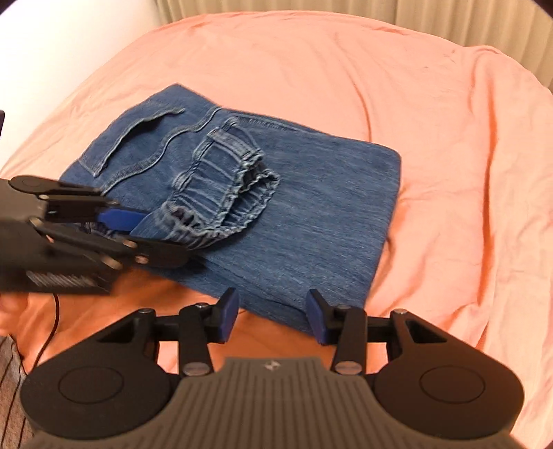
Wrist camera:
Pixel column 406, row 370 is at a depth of 0.052 m.
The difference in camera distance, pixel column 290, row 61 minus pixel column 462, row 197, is 0.166 m.
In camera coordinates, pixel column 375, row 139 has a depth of 0.311 m.
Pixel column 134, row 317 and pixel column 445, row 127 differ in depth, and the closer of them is pixel column 134, row 317.
